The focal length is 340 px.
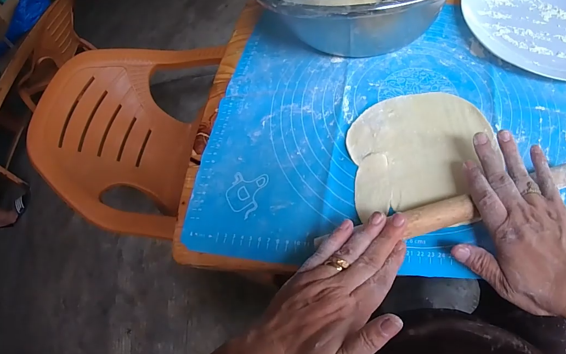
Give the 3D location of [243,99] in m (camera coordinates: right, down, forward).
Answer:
(-0.053, -0.098, 0.424)

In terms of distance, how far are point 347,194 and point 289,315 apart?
138 millimetres

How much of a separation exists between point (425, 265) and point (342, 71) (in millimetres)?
252

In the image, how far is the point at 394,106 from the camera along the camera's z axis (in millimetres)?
356

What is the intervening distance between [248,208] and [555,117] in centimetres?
36.6

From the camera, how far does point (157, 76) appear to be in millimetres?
1574

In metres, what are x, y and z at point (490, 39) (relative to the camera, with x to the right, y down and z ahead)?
(0.254, -0.188, 0.352)

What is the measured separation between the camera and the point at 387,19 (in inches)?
12.61

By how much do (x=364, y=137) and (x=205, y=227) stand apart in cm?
19.6

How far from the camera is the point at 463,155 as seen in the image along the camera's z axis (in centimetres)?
31.2

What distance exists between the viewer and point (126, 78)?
0.901 metres

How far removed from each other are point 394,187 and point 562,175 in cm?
17.4

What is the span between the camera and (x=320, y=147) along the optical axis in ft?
1.189

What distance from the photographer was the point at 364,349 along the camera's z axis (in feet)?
0.673

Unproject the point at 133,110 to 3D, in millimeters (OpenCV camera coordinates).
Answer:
(-453, -198, 923)

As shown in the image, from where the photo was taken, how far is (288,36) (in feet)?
1.517

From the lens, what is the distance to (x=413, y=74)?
0.373 metres
